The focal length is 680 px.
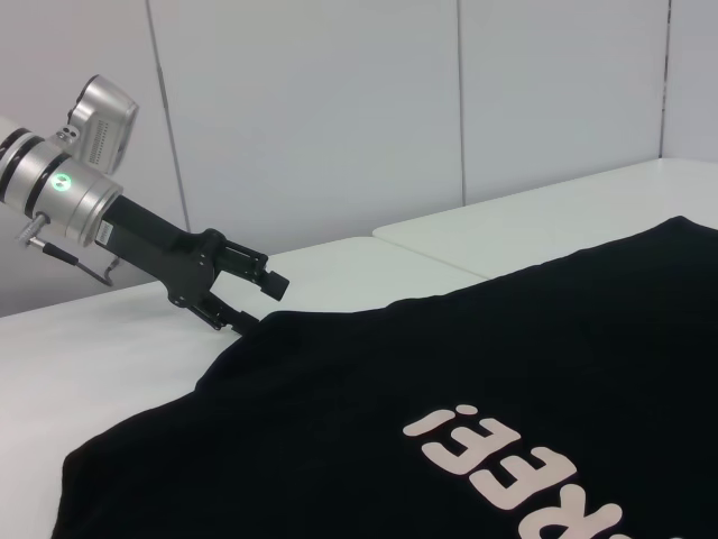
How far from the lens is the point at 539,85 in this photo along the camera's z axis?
3.281 feet

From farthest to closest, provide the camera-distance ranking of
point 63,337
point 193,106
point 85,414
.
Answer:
point 193,106 → point 63,337 → point 85,414

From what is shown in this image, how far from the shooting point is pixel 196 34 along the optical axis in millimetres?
777

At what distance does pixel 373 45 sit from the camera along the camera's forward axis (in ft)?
2.85

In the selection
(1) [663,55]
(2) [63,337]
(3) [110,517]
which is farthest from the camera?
(1) [663,55]

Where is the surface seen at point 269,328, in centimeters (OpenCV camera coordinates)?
(-8.0, 4.8, 56.5)

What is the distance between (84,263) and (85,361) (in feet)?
0.79

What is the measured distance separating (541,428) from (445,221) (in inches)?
20.54

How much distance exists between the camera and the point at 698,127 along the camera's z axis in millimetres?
1086

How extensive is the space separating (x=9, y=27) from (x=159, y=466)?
20.88 inches

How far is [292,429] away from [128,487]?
0.10 metres

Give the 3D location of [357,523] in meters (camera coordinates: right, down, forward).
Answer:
(-0.004, 0.126, 0.341)

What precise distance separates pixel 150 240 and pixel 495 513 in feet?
1.18

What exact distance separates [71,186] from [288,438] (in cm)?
28.6

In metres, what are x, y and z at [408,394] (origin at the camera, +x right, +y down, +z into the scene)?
(0.029, 0.083, 0.453)

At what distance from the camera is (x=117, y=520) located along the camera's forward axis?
35.5 centimetres

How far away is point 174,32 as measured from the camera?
2.514 ft

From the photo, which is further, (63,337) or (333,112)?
(333,112)

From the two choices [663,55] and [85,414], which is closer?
[85,414]

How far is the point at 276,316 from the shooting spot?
0.59 meters

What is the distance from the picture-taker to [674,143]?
112.7 centimetres

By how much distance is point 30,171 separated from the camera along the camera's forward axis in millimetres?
537

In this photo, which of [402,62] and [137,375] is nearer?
[137,375]
